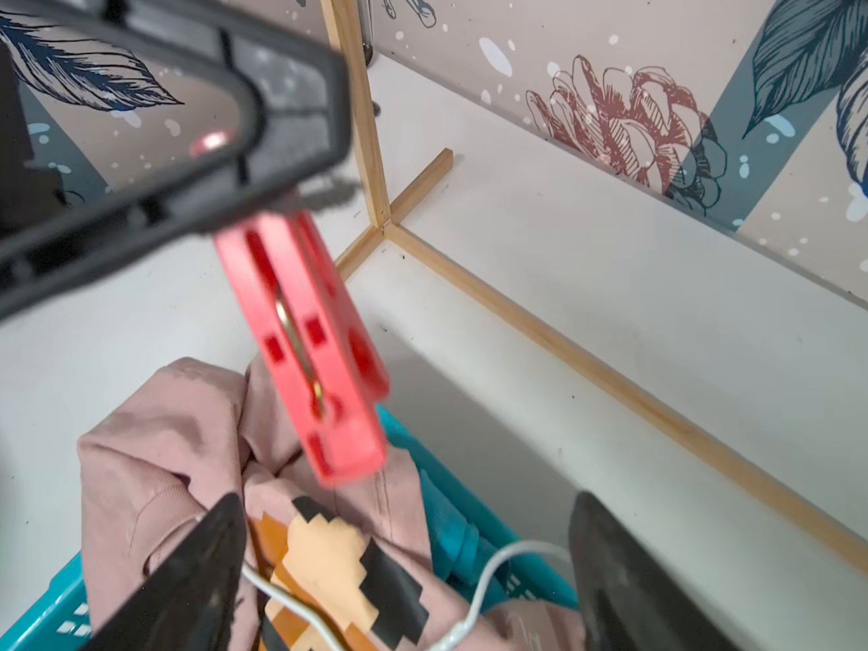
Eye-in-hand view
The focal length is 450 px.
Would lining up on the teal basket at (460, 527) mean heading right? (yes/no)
yes
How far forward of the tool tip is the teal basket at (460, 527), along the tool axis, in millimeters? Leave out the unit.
88
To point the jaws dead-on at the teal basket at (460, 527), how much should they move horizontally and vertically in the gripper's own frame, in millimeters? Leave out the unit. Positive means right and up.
[29, -134]
